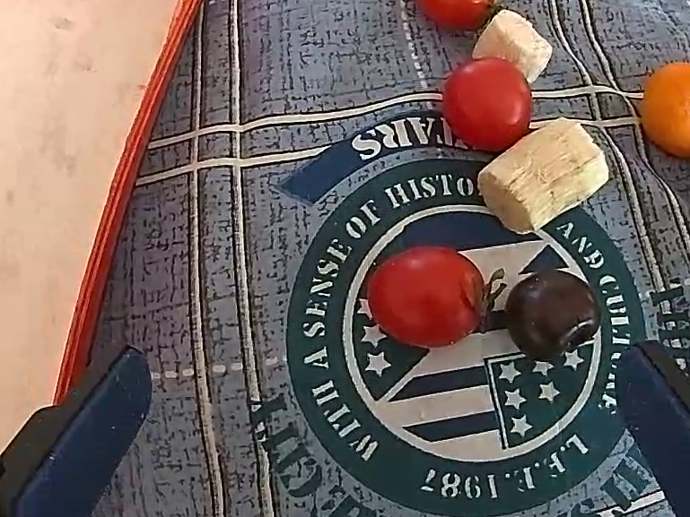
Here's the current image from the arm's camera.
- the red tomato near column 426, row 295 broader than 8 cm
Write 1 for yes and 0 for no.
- 0
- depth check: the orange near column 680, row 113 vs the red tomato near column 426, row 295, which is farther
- the orange
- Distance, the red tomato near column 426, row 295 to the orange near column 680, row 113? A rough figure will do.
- 12 cm
